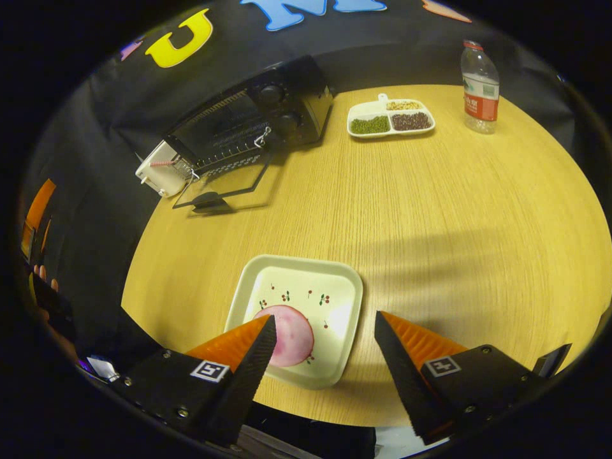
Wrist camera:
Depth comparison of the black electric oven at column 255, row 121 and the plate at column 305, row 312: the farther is the black electric oven.
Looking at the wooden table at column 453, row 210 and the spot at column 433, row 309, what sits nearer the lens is the spot at column 433, row 309.
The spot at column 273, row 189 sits 32.5 centimetres from the camera.
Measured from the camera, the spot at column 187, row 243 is 35.4 centimetres away.
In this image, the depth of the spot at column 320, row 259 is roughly 22.3 centimetres.
